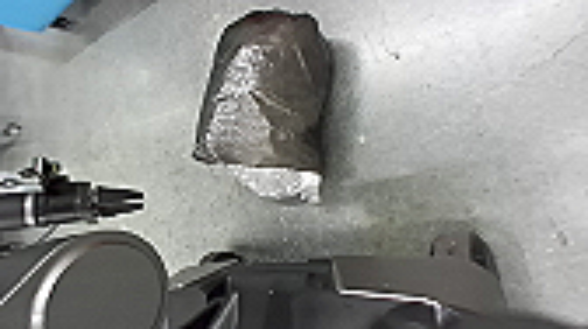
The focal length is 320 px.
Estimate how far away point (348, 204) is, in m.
0.683
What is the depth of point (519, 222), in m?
0.511
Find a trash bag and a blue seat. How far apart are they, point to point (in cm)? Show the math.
Trash bag: pixel (257, 134), depth ≈ 57.1 cm
Blue seat: pixel (29, 15), depth ≈ 128.3 cm
Offset in the image plane ≈ 115.1 cm
Depth offset = 128.3 − 57.1 = 71.2 cm
Distance = √(offset in the image plane² + depth offset²) = √(115.1² + 71.2²) = 135.3 cm
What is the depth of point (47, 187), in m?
0.513
